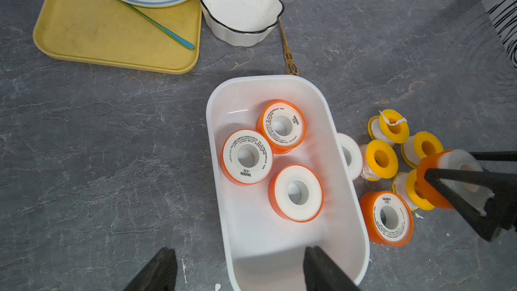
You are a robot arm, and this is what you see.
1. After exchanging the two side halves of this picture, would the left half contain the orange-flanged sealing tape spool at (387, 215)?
Yes
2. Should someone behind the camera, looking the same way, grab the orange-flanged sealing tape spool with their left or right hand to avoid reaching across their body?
Right
